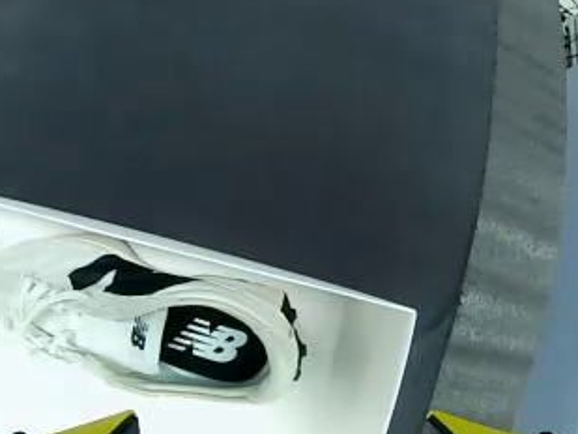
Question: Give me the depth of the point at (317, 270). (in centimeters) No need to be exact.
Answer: The point at (317, 270) sits about 35 cm away.

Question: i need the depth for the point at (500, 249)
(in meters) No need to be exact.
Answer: It's about 0.38 m away.

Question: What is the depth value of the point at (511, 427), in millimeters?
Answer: It's roughly 363 mm from the lens.

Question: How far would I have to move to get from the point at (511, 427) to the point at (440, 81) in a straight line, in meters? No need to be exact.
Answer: Roughly 0.40 m in a straight line.

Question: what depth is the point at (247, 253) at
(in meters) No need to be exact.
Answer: Roughly 0.35 m.

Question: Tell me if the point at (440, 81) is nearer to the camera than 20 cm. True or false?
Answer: false

